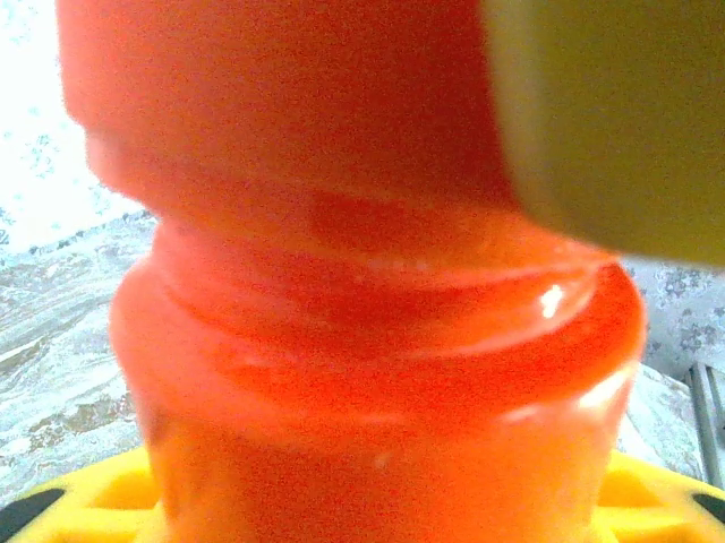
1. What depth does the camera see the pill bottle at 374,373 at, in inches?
2.0 inches
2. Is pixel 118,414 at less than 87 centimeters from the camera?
yes
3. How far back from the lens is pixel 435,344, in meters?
0.050 meters
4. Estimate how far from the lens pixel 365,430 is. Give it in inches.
1.9 inches
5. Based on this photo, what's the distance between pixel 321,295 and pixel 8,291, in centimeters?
51.0 centimeters
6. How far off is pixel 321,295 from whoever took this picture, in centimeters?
4.9 centimeters
